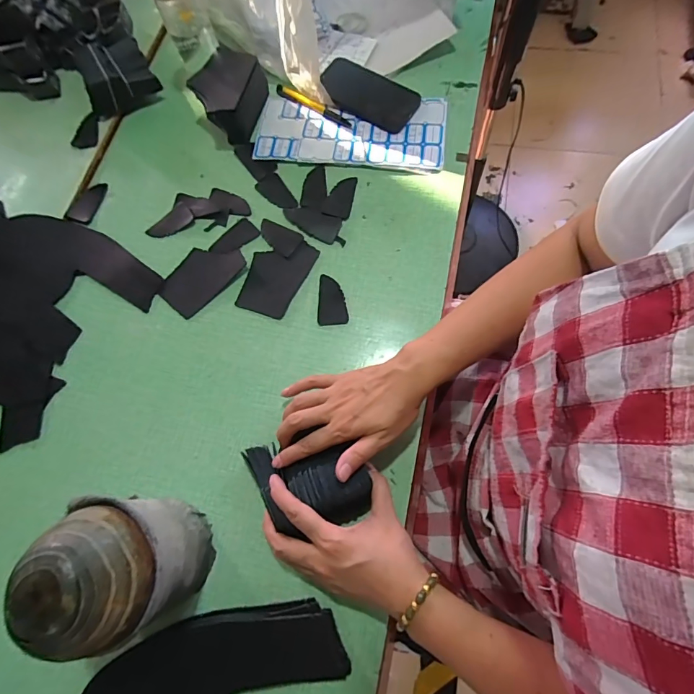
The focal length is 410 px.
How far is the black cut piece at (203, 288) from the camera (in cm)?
51.6
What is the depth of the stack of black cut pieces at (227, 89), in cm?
57.9
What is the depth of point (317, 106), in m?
0.59
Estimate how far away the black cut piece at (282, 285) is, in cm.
51.6
